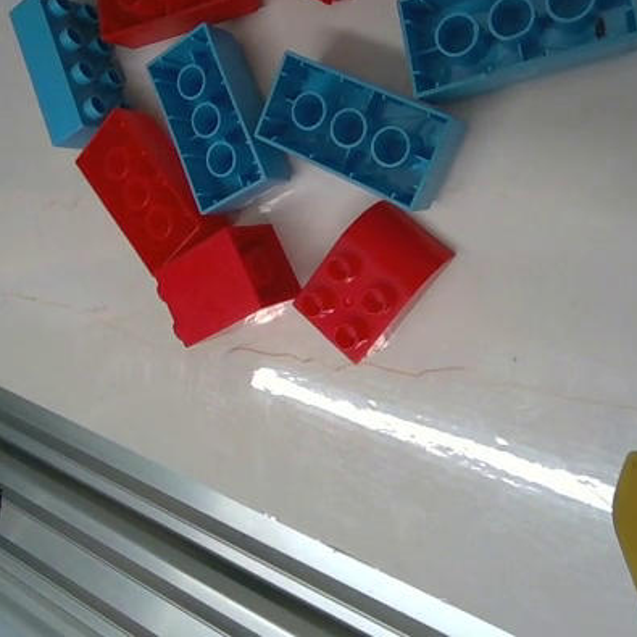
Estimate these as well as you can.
Which lateral direction in the image, right or left, should the glossy red brick located at x=384, y=258 be shifted to align with the gripper? -> left
Given the glossy red brick located at x=384, y=258, is the light-blue brick located at x=208, y=95 left or right of it in the image? -> left
In the camera frame, which vertical direction should the end effector take to reach the light-blue brick located at x=208, y=95: down or up? -> up
In the image, does the glossy red brick located at x=384, y=258 appear up or down from the light-blue brick located at x=208, y=95? -> down
Does moving the gripper forward 79 mm result in the fingertips passing the light-blue brick located at x=208, y=95? Write 1 for yes and 0 for no. -> 0
